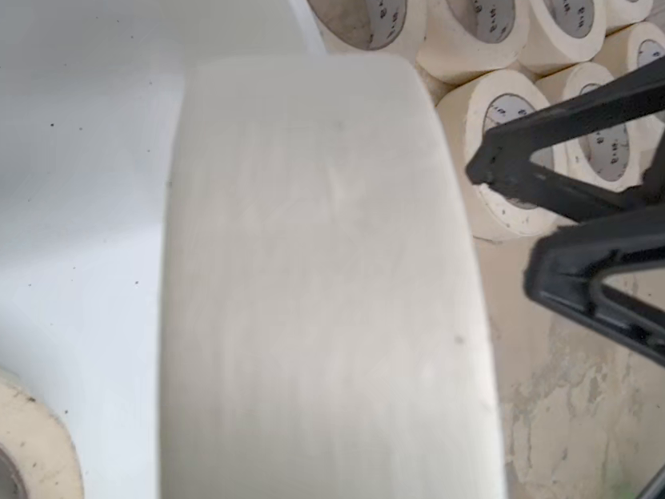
Prompt: The surface at <22, 66> and the surface at <521, 82>: which is further from the camera?
Response: The surface at <521, 82>

Prompt: The surface at <636, 446> and the surface at <15, 291>: which is further from the camera?
Response: The surface at <636, 446>

Prompt: The surface at <123, 334> and the surface at <192, 142>: which is further from the camera?
Response: The surface at <123, 334>

